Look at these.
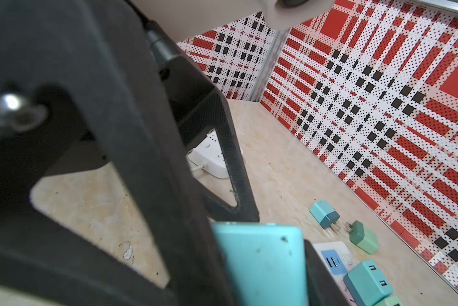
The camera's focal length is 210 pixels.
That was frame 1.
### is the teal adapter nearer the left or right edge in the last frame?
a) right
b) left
a) right

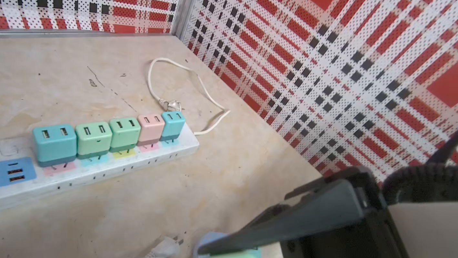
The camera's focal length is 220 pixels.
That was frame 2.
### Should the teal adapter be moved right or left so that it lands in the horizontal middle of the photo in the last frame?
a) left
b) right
b) right

